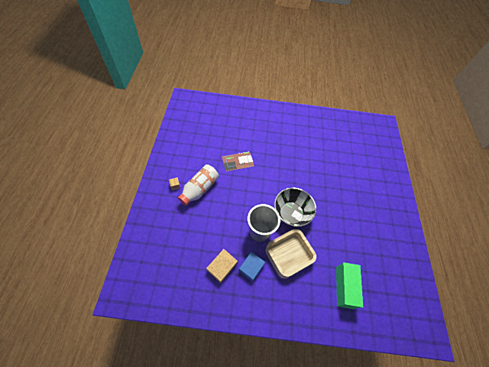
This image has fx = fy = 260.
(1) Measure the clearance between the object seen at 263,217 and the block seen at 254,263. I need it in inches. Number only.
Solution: 1.3
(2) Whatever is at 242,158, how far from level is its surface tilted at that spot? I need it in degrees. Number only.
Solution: 0
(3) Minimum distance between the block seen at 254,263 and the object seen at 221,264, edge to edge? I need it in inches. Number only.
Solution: 0.5
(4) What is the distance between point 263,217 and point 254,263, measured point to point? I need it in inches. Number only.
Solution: 4.5
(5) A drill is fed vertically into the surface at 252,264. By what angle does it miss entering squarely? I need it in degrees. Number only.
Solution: 0
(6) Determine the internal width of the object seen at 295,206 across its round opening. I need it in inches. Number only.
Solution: 4.0
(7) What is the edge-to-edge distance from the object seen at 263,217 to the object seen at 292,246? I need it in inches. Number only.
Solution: 0.4
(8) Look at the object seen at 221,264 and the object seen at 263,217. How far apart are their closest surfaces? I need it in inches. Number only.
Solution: 2.7
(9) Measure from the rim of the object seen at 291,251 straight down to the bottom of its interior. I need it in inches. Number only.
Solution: 0.9
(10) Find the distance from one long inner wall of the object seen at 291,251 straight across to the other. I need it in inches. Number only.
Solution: 2.9
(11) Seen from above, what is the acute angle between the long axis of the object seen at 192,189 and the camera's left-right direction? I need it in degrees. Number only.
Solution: 53
